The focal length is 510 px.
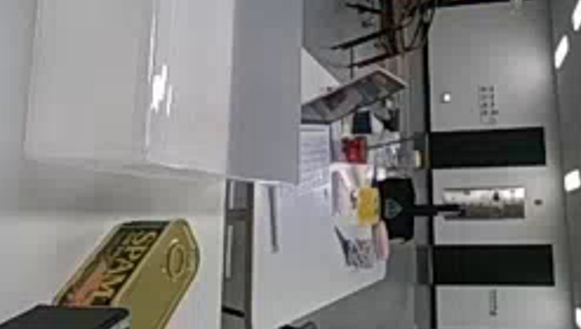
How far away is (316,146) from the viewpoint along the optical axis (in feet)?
3.941

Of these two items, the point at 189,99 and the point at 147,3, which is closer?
the point at 147,3

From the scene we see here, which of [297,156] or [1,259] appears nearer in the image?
[1,259]

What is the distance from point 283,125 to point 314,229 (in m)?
0.647

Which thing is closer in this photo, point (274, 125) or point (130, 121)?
point (130, 121)

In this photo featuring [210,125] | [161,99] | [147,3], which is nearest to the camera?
[147,3]

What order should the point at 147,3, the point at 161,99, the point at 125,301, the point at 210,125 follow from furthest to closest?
1. the point at 210,125
2. the point at 161,99
3. the point at 125,301
4. the point at 147,3

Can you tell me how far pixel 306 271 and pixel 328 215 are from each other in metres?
0.175

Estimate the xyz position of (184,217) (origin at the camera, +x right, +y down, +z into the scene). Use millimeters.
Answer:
(-97, 49, 510)

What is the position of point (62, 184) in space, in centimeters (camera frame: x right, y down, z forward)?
(-15.0, 1.2, 37.2)

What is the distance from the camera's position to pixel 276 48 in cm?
57.3

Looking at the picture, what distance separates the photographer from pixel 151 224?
0.406 m

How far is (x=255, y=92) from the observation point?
1.906ft

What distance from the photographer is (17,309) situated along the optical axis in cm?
34.2

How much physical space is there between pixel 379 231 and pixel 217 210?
1.229 metres

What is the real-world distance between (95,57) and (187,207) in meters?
0.216

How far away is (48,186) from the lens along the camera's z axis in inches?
14.22

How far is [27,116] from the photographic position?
34.5 cm

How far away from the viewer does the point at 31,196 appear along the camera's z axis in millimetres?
350

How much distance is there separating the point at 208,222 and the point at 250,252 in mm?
362

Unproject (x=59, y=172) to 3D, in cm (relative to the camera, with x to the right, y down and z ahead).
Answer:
(-15.1, 0.4, 37.0)

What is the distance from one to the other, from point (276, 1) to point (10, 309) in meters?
0.390

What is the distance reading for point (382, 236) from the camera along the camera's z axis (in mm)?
1740
